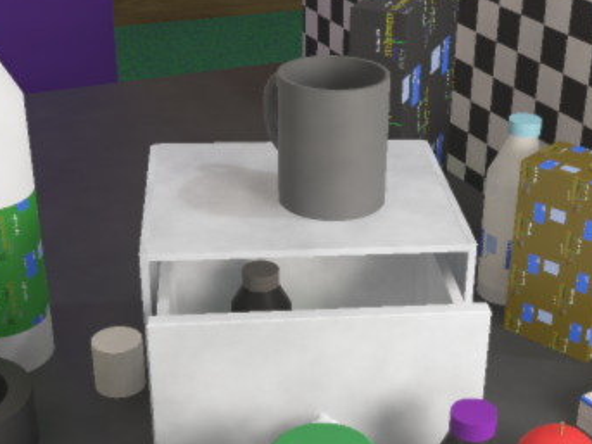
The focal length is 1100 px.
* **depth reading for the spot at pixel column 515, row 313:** 1006 millimeters
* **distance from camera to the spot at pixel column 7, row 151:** 879 millimeters
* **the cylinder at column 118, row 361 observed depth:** 908 millimeters
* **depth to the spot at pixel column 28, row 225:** 917 millimeters
